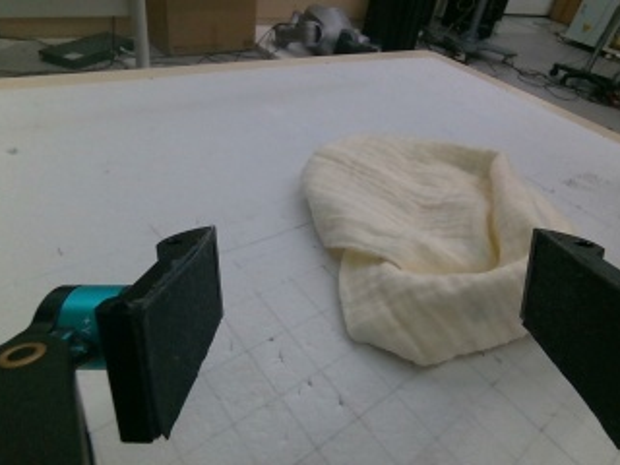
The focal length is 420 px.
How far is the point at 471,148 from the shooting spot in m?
0.257

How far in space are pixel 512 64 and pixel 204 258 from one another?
3.792 meters

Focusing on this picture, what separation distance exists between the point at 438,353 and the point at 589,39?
4.890m

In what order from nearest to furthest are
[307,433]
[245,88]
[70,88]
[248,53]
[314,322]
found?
[307,433], [314,322], [70,88], [245,88], [248,53]

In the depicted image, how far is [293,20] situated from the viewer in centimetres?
254.9

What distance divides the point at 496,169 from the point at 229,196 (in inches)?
6.14

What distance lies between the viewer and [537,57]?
350.1 centimetres

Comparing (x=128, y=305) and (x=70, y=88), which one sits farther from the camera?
(x=70, y=88)

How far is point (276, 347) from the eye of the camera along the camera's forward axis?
18.0 centimetres

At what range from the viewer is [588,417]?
173 millimetres

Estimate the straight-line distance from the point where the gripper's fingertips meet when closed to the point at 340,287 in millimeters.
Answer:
96

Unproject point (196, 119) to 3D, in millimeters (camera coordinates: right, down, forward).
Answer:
(-87, -88, 331)

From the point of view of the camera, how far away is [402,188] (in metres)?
0.249

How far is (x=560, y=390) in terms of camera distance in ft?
0.598

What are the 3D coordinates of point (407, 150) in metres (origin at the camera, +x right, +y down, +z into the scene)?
(0.065, -0.055, 0.276)

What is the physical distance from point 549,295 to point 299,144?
257mm

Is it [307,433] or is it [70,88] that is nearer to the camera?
[307,433]

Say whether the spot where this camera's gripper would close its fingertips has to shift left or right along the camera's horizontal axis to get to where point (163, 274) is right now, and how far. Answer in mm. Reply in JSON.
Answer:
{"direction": "left", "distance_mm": 42}

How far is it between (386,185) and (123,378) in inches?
7.97

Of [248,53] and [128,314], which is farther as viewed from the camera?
[248,53]

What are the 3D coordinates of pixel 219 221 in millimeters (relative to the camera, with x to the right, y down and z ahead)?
(-50, -6, 238)

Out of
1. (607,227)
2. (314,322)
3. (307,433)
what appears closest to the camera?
(307,433)

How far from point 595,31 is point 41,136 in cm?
489.8

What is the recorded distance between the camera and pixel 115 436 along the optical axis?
0.473 feet

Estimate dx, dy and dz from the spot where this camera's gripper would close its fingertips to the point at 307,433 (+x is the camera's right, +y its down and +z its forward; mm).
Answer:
(-16, 66, 41)

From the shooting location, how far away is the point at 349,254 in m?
0.218

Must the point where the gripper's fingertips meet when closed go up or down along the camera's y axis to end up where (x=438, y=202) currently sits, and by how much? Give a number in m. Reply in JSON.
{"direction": "up", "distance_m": 0.025}
